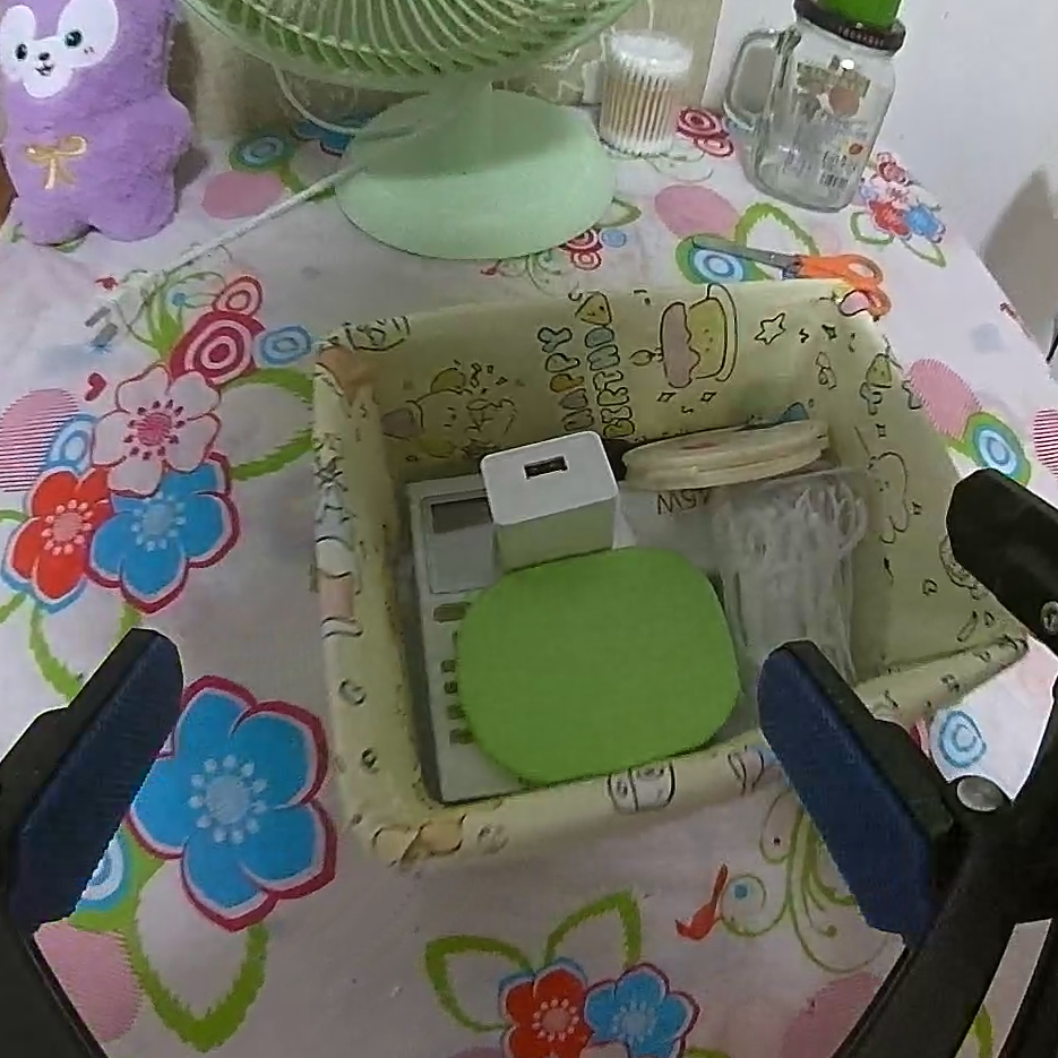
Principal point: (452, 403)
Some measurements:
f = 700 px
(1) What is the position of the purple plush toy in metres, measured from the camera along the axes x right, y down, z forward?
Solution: -0.219, -0.183, 0.339
